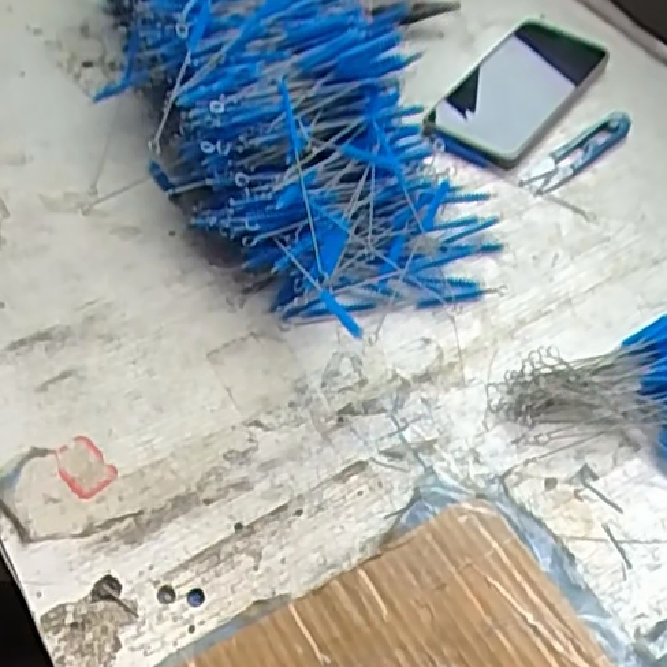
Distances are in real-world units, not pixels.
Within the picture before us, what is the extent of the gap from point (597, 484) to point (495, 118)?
875 millimetres

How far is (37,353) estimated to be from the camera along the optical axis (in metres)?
0.477

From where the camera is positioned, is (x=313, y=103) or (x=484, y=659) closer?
(x=484, y=659)

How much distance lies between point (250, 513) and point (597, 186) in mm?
343

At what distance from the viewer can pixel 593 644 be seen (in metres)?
0.362

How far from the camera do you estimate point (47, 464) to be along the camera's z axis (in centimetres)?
43.4

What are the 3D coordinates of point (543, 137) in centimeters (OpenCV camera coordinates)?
(15.5, -14.3, 60.7)

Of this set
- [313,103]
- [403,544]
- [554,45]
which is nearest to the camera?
[403,544]

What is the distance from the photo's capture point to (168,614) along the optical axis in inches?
14.90

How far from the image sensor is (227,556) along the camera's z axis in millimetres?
397

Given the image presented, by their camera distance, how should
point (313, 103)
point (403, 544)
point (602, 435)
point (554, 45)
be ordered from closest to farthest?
point (403, 544) < point (602, 435) < point (313, 103) < point (554, 45)

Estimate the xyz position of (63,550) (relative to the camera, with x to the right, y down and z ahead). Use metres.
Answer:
(-0.135, 0.109, 0.402)

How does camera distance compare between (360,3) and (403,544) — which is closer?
(403,544)

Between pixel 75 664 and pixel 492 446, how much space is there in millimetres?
236

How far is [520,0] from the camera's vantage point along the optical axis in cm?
76.0

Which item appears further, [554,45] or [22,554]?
[554,45]

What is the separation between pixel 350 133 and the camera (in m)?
0.521

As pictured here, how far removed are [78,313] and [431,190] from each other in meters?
0.232

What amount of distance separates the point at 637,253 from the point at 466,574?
0.857 ft

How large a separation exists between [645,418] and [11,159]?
18.00 inches

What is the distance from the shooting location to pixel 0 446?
442 mm

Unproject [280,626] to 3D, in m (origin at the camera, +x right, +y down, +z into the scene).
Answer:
(-0.025, 0.138, 0.370)

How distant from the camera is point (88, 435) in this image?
0.443 meters
